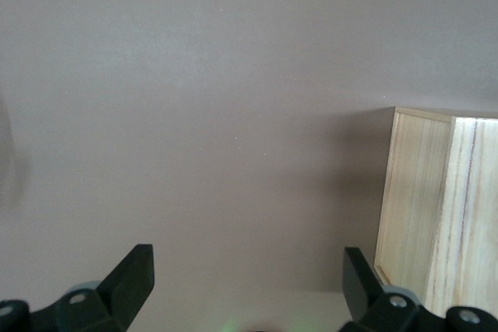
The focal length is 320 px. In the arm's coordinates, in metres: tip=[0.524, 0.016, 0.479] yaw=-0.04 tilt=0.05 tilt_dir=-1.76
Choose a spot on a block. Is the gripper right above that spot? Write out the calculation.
Block: pixel (455, 236)
Where the gripper would land: (265, 142)
Error right in the picture ≈ 0.270 m
Error up in the picture ≈ -0.111 m
Picture right, in the arm's axes = (cos(yaw), sin(yaw)) = (cos(-0.04), sin(-0.04)) = (0.999, -0.040)
Picture up, in the arm's axes = (-sin(yaw), cos(yaw)) = (0.040, 0.999)
Move = error right · picture right + error up · picture up = 0.270 · (0.999, -0.040) + (-0.111) · (0.040, 0.999) = (0.265, -0.122) m
Goal = tip + move = (0.524, 0.016) + (0.265, -0.122) = (0.789, -0.106) m
Distance to move = √(0.265² + (-0.122)²) = 0.292 m
Lined up (within 0.02 m)? 0.292 ≥ 0.02, so no
